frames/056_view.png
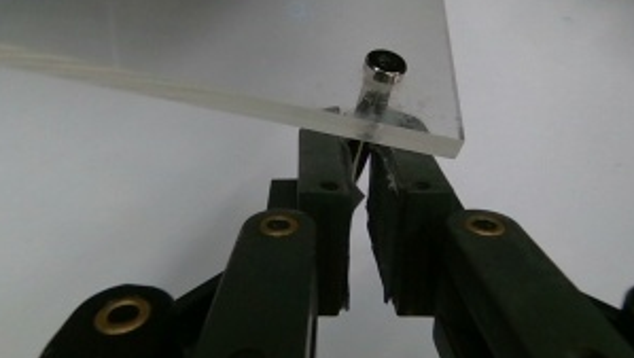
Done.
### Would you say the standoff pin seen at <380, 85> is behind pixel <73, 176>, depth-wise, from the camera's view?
no

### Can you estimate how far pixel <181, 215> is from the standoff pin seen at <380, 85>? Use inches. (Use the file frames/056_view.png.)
3.1in

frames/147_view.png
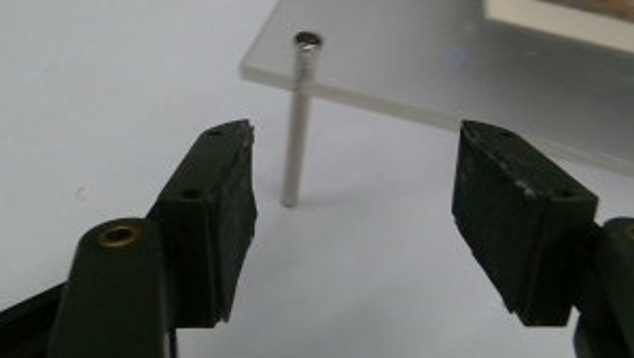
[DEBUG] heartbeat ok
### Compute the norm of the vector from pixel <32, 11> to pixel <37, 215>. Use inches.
4.4in

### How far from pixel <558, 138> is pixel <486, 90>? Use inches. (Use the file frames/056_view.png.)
1.3in

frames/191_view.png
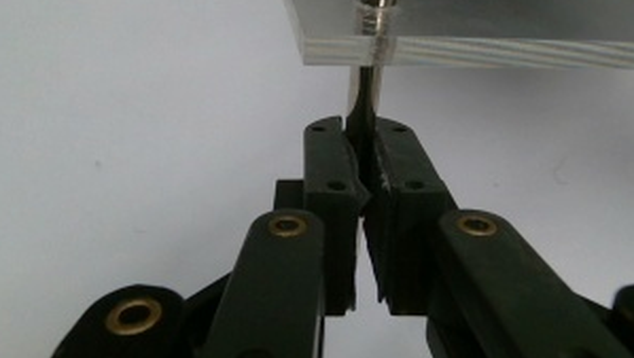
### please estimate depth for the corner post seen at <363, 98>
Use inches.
3.9in

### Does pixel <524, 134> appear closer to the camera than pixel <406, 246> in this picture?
no

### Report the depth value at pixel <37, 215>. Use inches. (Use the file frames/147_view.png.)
6.5in

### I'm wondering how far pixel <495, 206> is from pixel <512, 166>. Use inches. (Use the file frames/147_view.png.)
0.4in

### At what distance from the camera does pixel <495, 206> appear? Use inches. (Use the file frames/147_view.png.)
3.6in

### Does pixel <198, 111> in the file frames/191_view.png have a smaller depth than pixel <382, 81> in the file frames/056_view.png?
no

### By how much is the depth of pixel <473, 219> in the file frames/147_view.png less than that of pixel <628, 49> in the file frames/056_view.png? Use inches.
4.6in

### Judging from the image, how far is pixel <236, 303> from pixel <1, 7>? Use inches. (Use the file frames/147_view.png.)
7.3in

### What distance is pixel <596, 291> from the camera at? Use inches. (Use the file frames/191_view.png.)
7.1in

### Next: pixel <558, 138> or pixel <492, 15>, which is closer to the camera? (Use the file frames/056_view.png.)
pixel <558, 138>

